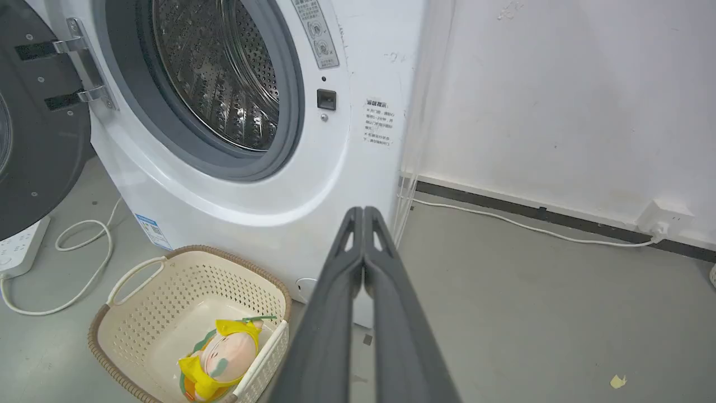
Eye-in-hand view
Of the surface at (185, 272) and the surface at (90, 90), the surface at (90, 90) is higher.
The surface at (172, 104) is 40.5 centimetres above the floor.
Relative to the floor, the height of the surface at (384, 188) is 39.6 centimetres.
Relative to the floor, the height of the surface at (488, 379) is 0.0 centimetres.
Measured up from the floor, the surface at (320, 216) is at 31.9 centimetres.
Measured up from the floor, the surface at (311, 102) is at 47.9 centimetres.
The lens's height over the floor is 60.6 centimetres.
